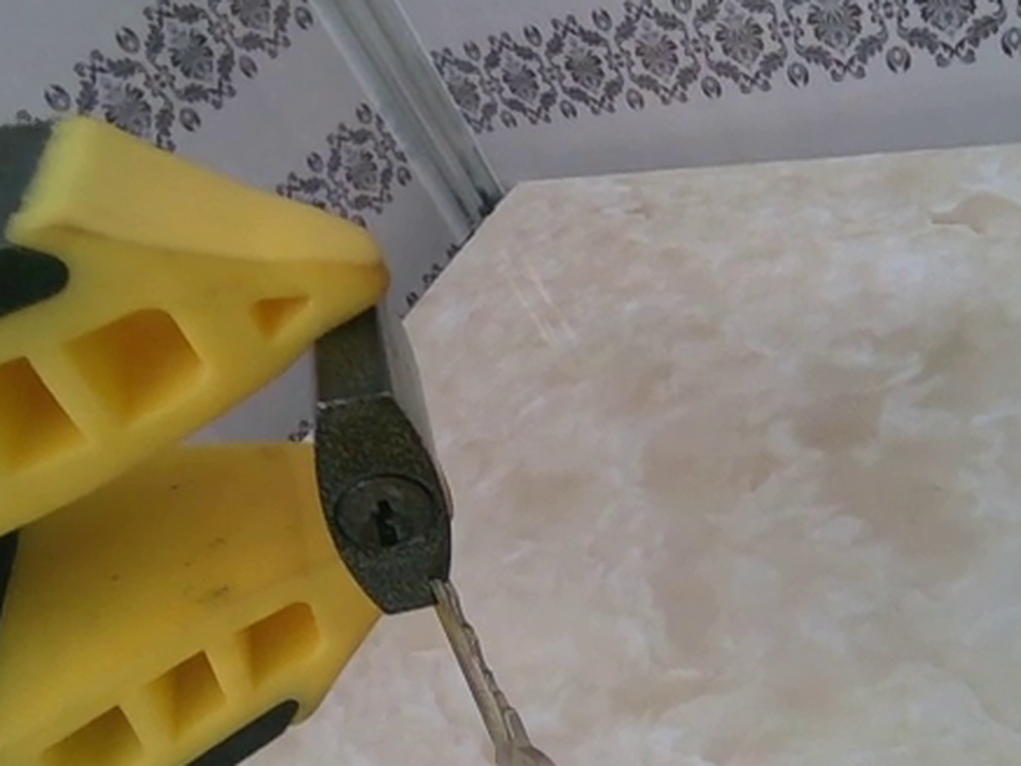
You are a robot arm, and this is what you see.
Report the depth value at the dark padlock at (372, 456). Approximately 97 mm.
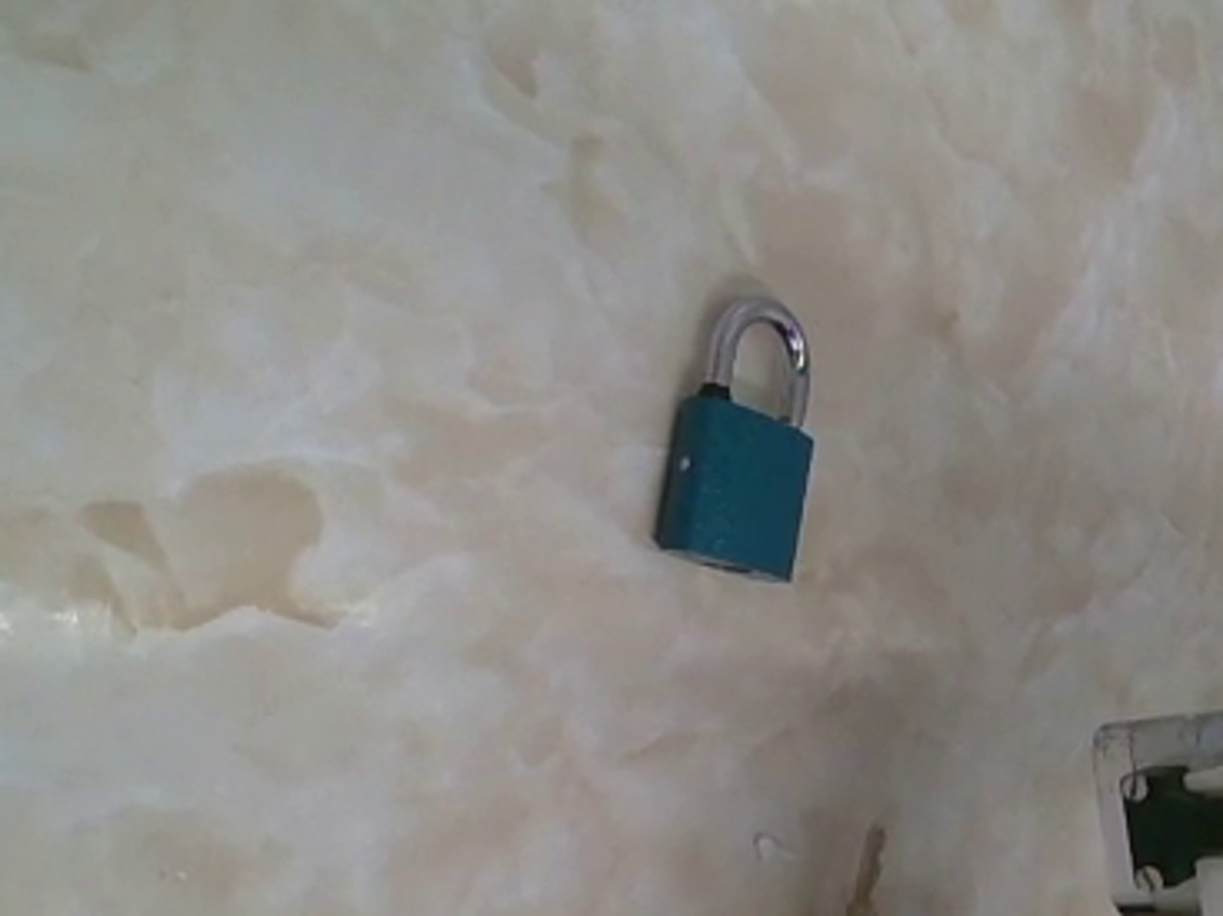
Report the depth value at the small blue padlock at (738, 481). Approximately 290 mm.
